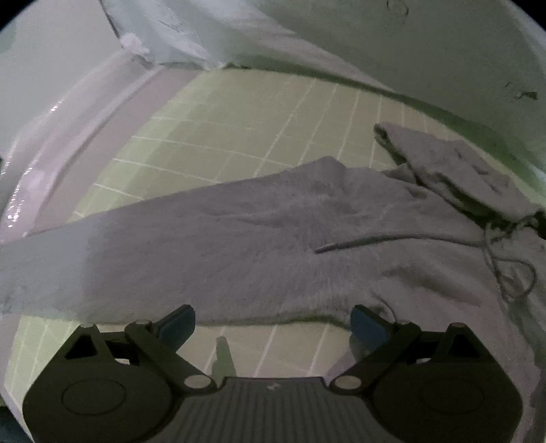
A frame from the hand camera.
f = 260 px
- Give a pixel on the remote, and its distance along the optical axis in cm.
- No remote in view, so I can't say.
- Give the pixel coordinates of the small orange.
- This photo doesn't show any small orange.
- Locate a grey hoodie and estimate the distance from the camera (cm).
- <307, 239>, 21.6 cm
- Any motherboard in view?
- no
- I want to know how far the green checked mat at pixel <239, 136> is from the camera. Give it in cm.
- 28.2 cm
